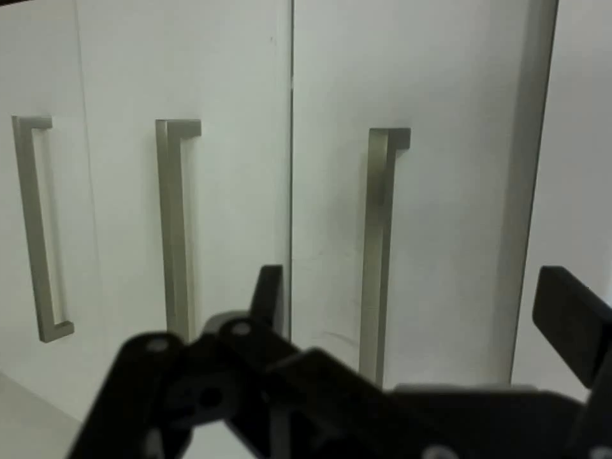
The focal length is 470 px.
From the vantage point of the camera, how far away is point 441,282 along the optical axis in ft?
0.920

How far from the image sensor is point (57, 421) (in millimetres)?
636

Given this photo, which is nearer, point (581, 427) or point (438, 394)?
point (581, 427)

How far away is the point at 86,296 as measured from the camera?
51.6 centimetres

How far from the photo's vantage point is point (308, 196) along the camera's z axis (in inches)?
12.68

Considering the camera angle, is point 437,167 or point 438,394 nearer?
point 438,394

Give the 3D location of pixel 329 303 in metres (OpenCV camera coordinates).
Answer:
(0.016, 0.052, 0.329)

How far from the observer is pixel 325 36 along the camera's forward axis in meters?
0.294

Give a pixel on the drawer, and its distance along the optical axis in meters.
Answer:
[457,241], 0.270 meters

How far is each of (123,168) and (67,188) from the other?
0.107 m

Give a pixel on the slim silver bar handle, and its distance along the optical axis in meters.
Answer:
(377, 255), 0.273 meters

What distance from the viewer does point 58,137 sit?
19.00 inches

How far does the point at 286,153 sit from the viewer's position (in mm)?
326

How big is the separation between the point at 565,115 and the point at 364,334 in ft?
0.533

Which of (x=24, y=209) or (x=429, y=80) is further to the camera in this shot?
(x=24, y=209)

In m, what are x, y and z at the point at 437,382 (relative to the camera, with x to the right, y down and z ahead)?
(0.083, 0.097, 0.294)

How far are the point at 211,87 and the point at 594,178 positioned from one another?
0.843 ft

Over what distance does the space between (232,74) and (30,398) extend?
59.8cm

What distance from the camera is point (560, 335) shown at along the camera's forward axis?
14.0cm
